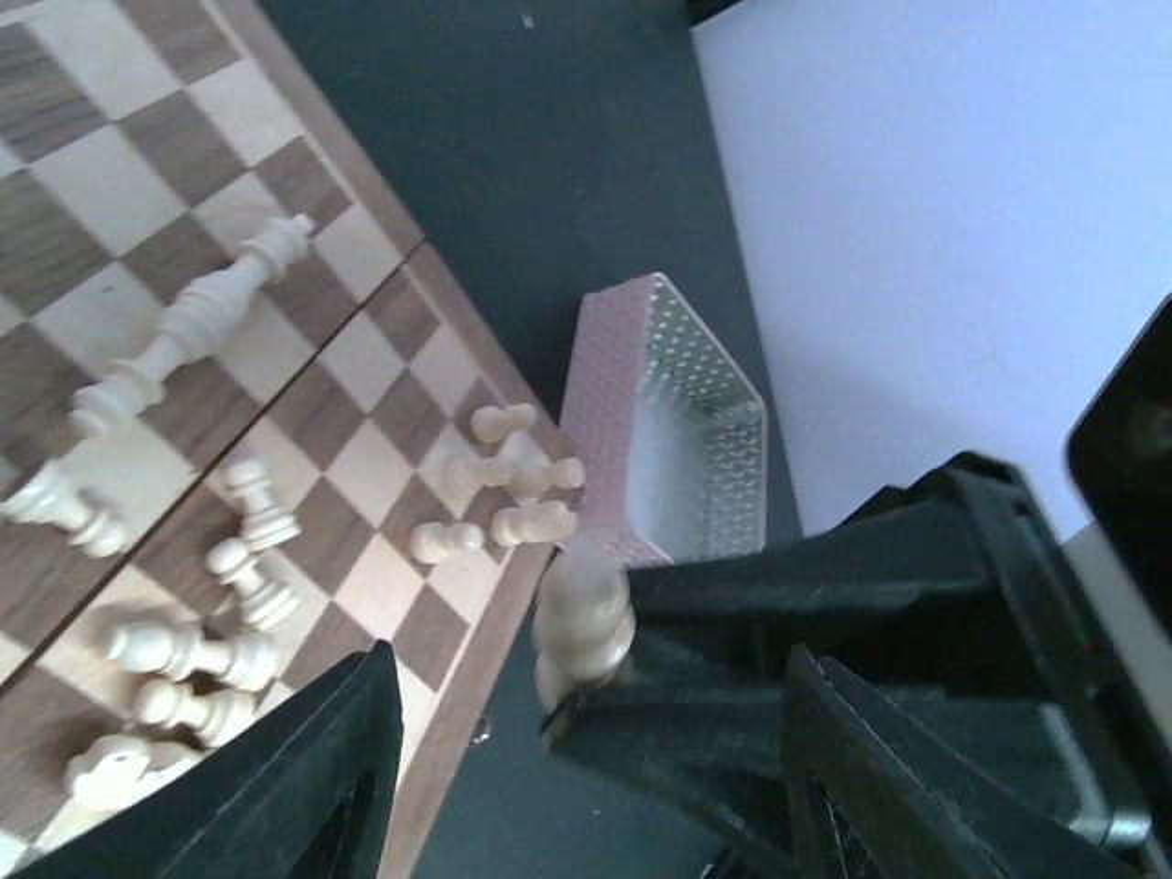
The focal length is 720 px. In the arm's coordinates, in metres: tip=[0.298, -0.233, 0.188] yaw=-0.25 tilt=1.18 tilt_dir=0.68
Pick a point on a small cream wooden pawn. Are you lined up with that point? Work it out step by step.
Small cream wooden pawn: at (143, 645)
Where the gripper would land if lowered straight down: (93, 707)
Gap right in the picture ≈ 0.003 m
Gap up in the picture ≈ 0.014 m
Picture right, in the arm's axes = (cos(yaw), sin(yaw)) = (cos(-0.25), sin(-0.25)) = (0.969, -0.247)
Picture up, in the arm's axes = (-sin(yaw), cos(yaw)) = (0.247, 0.969)
Move = gap right × picture right + gap up × picture up = 0.003 × (0.969, -0.247) + 0.014 × (0.247, 0.969) = (0.006, 0.013) m
New position = tip + move = (0.298, -0.233) + (0.006, 0.013) = (0.304, -0.220) m
Distance to move = √(0.006² + 0.013²) = 0.014 m
Lined up (within 0.02 m)? 0.014 < 0.02, so yes
